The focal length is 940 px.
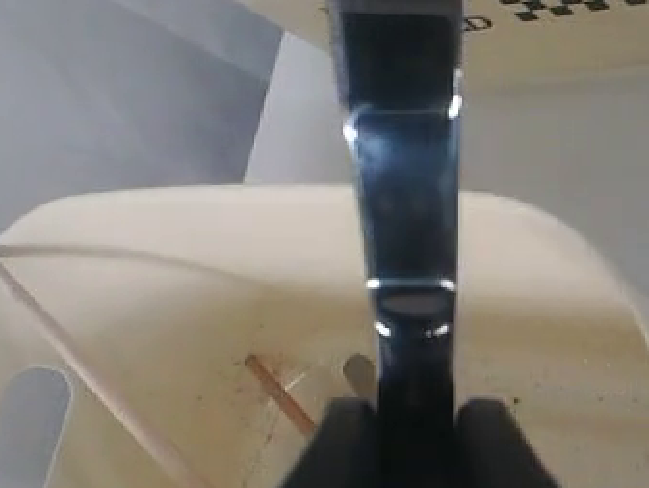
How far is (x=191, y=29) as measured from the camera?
0.53 metres

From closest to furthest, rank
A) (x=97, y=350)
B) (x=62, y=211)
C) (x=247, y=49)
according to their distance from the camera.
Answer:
(x=62, y=211) → (x=97, y=350) → (x=247, y=49)

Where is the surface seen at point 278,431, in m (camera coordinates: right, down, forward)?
(-0.019, 0.078, 0.404)

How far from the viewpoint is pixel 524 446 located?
100mm

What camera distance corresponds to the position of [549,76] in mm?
372

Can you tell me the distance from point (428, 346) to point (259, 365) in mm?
303

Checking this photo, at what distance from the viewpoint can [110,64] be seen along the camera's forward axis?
493mm

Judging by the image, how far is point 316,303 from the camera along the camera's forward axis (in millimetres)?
356

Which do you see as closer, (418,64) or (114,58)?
(418,64)

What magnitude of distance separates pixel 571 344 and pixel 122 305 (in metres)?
0.16

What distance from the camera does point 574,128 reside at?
37.2cm

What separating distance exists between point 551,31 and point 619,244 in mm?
82

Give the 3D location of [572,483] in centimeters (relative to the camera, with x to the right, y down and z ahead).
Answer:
(8.4, 8.1, 31.8)

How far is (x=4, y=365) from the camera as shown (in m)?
0.34

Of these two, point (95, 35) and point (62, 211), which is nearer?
point (62, 211)

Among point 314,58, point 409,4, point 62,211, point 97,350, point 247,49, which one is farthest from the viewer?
point 247,49

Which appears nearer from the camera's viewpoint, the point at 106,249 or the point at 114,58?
the point at 106,249

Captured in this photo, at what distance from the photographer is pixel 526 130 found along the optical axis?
38.5 cm

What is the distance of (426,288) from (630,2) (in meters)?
0.23

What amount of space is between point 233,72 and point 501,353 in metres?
0.28

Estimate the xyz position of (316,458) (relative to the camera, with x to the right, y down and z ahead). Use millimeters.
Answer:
(-1, 22, 100)

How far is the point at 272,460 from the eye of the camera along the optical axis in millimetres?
404

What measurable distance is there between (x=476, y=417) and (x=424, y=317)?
0.02m
